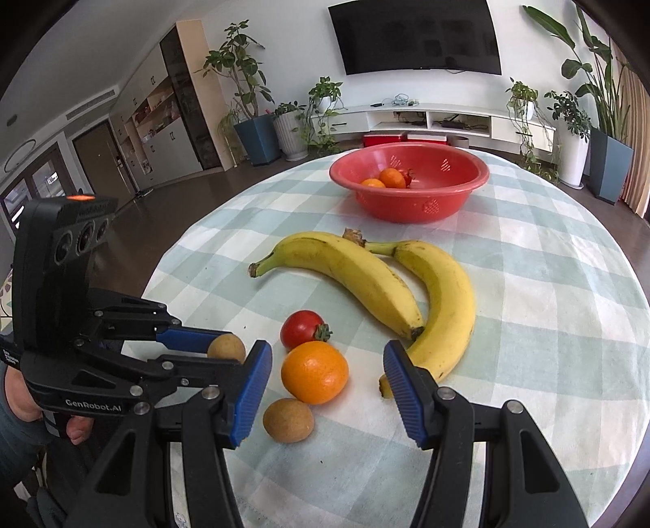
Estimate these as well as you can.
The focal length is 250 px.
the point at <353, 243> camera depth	0.208 m
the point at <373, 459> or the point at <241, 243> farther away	The point at <241, 243>
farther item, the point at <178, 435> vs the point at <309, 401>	The point at <309, 401>
